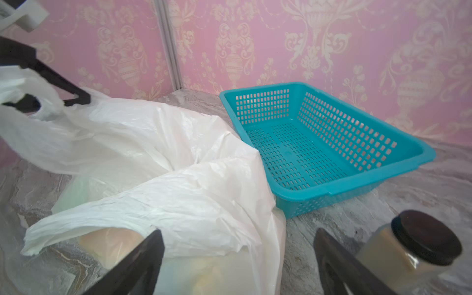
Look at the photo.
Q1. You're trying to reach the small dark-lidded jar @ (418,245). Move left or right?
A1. right

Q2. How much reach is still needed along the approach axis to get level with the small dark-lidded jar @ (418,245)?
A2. 29 millimetres

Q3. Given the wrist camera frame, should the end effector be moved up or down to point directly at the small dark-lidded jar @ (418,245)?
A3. down

